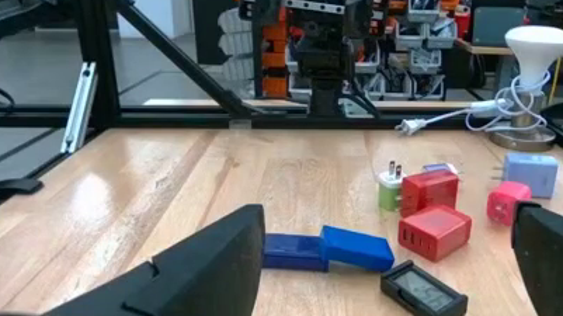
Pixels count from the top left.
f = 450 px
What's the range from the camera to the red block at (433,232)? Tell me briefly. Roughly 40.7 cm.
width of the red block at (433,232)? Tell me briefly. About 5.6 cm, judging by the image.
